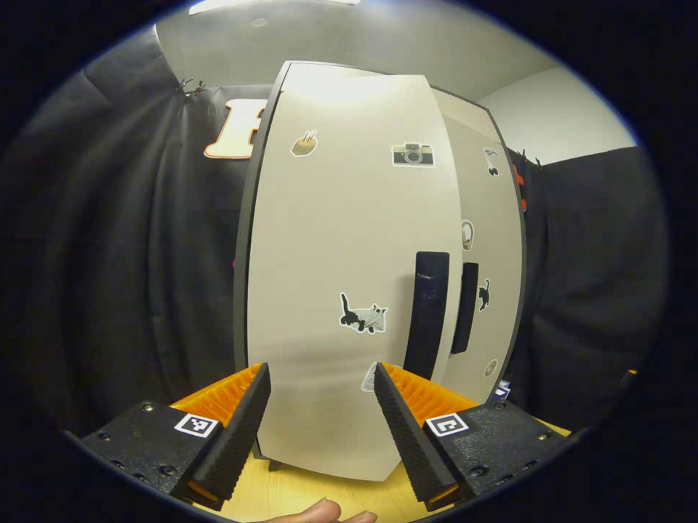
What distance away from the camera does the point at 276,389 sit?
134mm

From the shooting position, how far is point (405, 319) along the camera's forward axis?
135 millimetres

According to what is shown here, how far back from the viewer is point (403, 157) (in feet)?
0.45

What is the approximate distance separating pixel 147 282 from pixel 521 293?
59.6cm

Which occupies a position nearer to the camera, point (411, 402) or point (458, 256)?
point (411, 402)

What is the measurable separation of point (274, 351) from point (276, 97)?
22.3 cm

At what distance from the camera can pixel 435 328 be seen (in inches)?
4.85

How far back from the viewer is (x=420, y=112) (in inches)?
5.34

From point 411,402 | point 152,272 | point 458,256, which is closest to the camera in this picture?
point 411,402

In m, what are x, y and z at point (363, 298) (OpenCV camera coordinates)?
(0.009, 0.025, 0.138)

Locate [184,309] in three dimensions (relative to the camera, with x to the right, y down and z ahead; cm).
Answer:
(-32.3, 10.7, 36.6)

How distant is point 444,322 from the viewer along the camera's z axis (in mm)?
124

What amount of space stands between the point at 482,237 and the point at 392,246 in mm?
86

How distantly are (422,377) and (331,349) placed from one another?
0.06m

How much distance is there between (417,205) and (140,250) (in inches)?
19.41

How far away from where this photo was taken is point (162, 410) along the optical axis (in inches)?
2.03

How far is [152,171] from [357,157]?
1.591 feet

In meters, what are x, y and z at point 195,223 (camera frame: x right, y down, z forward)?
(-0.295, -0.087, 0.376)

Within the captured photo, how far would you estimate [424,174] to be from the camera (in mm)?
135

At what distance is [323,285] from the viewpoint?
0.455 ft

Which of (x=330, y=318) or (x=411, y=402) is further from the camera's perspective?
(x=330, y=318)

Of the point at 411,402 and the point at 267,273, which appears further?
the point at 267,273

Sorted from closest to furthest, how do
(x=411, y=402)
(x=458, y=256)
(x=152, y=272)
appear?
(x=411, y=402) → (x=458, y=256) → (x=152, y=272)
